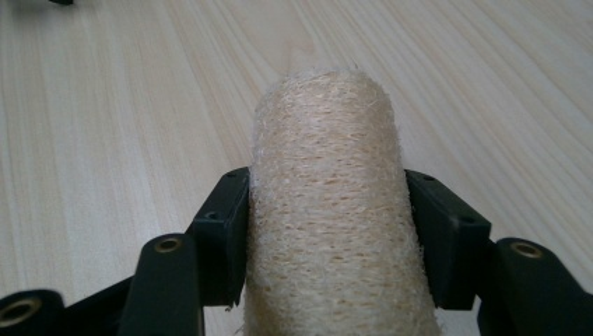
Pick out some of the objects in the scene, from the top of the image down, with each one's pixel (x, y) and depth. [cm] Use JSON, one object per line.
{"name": "black plastic object", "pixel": [218, 228], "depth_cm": 7.4}
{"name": "black plastic object", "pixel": [452, 235], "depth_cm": 7.3}
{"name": "black plastic object", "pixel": [527, 290], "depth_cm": 6.0}
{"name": "black plastic object", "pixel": [162, 298], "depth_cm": 5.7}

